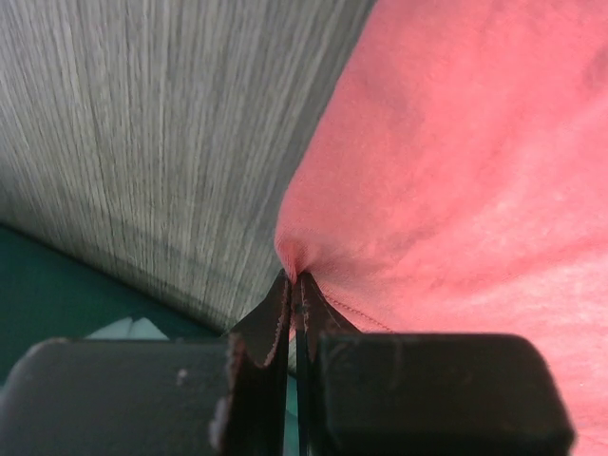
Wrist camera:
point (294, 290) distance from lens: 12cm
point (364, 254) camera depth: 13cm
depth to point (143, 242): 18cm
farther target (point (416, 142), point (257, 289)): point (257, 289)
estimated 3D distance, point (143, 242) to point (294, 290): 9cm
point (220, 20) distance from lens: 9cm
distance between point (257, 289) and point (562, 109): 13cm
